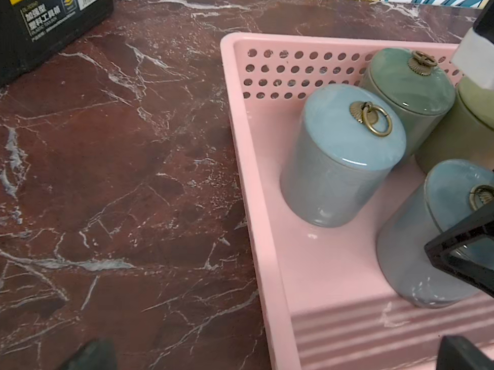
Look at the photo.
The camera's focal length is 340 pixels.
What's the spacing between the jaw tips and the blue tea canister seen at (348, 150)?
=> About 15.5 cm.
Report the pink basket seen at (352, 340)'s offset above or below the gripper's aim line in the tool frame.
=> Down by 13.5 cm.
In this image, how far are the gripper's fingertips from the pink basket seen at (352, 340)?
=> About 17.9 cm.
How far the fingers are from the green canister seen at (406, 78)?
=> About 25.0 cm.
